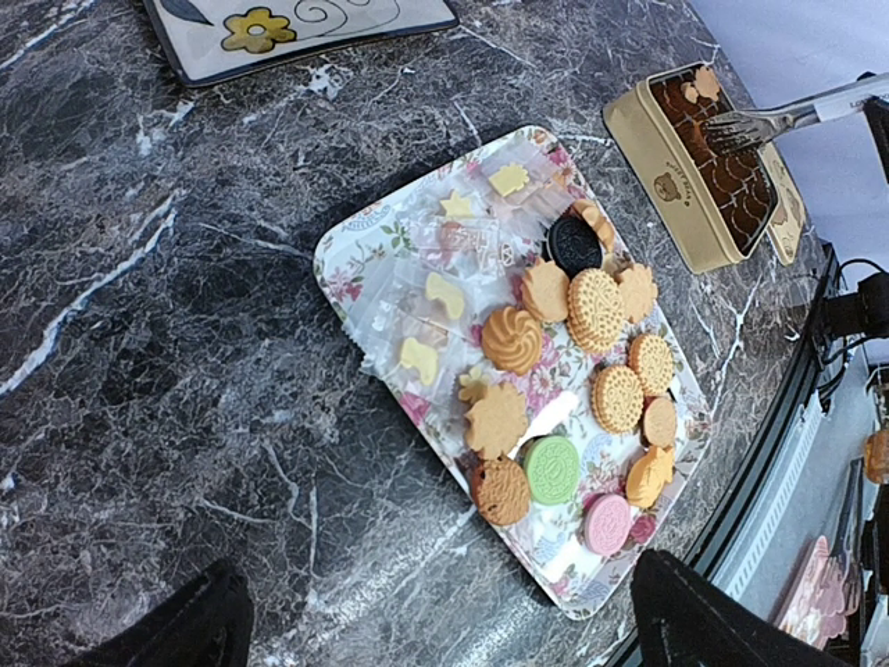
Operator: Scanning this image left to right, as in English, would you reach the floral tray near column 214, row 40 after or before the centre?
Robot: before
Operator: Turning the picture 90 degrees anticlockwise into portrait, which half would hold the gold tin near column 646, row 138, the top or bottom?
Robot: top
